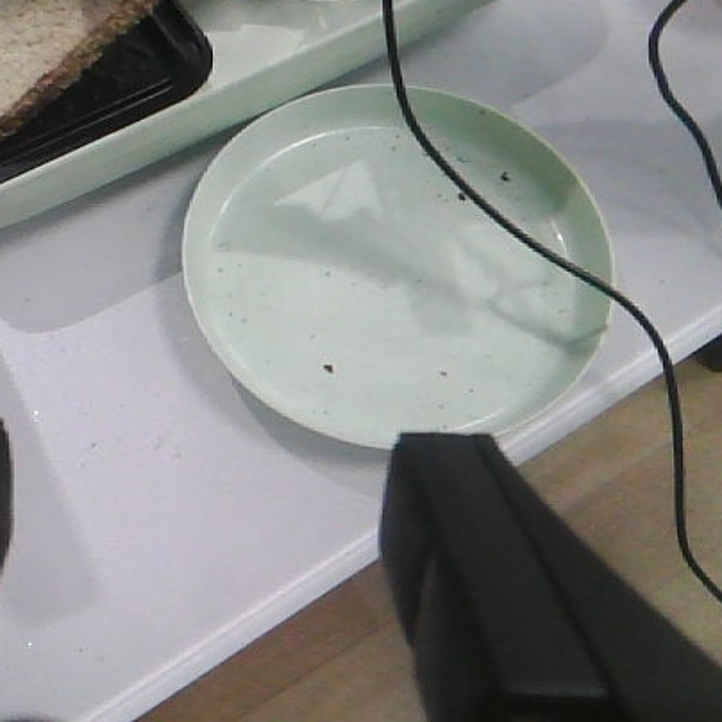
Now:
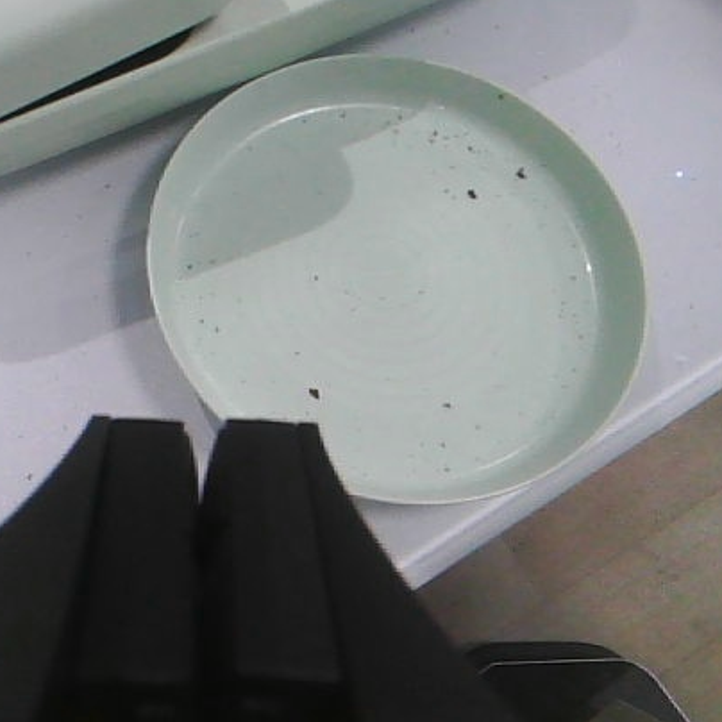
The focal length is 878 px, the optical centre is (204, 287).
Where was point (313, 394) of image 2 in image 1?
[328, 369]
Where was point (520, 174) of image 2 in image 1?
[504, 177]
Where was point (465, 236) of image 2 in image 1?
[457, 233]
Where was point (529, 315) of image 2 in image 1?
[515, 296]
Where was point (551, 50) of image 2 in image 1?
[531, 71]
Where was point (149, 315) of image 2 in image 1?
[187, 312]
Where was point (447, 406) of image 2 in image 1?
[443, 374]
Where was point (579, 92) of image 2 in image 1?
[557, 105]
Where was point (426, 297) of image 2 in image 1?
[423, 285]
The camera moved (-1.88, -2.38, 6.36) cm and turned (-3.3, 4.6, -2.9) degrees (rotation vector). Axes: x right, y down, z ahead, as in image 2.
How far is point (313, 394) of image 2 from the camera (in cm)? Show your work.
Same point in image 1: (328, 369)
Lens distortion: small
Without the rotation = (328, 369) rotated by (3.3, -4.6, 2.9) degrees = (253, 322)
Parallax in y = 322 - 394 = -72 px
Pixels from centre = 322 - 287 = 35 px
Depth = (focal length · move down - pixels from centre · move ahead) / parallax = (878 · (-2.38) - 35 · 6.36) / (-72) = (-2089.64 - 222.6) / (-72) = -2312.24 / (-72) = 32.1 cm
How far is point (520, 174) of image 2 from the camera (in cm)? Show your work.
Same point in image 1: (504, 177)
Lens distortion: small
Without the rotation = (504, 177) rotated by (3.3, -4.6, 2.9) degrees = (436, 142)
Parallax in x = 436 - 520 = -84 px
Pixels from centre = 436 - 204 = 232 px
Depth = (focal length · move right - pixels from centre · move ahead) / parallax = (878 · (-1.88) - 232 · 6.36) / (-84) = (-1650.64 - 1475.52) / (-84) = -3126.16 / (-84) = 37.2 cm
